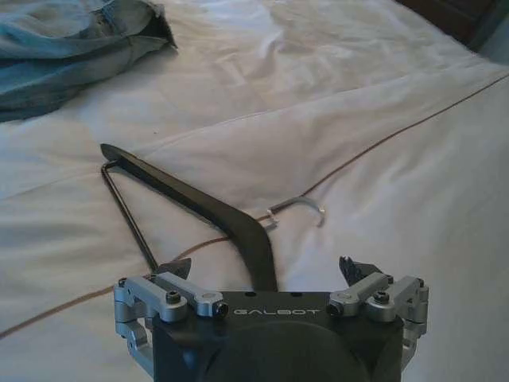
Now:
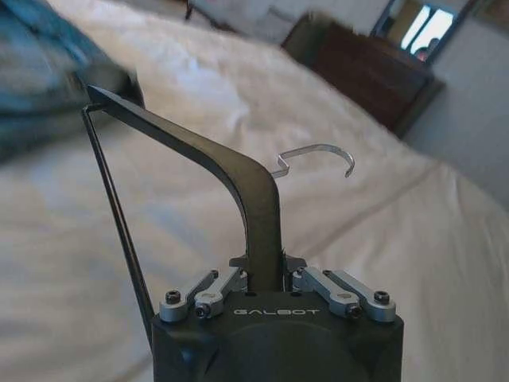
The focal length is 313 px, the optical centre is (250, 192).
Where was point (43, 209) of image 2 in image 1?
[91, 142]
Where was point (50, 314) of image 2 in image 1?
[103, 222]
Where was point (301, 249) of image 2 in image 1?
[325, 168]
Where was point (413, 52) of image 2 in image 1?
out of view
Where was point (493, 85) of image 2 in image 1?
out of view
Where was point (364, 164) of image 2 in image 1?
[412, 79]
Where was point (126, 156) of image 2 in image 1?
[159, 91]
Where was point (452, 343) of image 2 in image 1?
[479, 251]
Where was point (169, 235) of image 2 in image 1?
[198, 158]
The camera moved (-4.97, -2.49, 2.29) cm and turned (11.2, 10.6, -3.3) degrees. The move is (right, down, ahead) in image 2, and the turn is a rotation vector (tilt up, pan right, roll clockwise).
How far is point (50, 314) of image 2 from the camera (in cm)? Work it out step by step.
Same point in image 1: (103, 222)
Lens distortion: small
Without the rotation = (103, 222) rotated by (-11.2, -10.6, 3.3) degrees = (13, 282)
Disparity in x = 13 - 50 = -37 px
Pixels from centre = 13 - 250 = -237 px
Depth = (focal length * move right - pixels from centre * move ahead) / disparity = (313 * (-4.97) - (-237) * 2.29) / (-37) = (-1555.61 - (-542.73)) / (-37) = -1012.88 / (-37) = 27.4 cm
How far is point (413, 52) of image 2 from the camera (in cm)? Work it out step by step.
Same point in image 1: out of view, so can't triangulate
Depth: about 302.0 cm
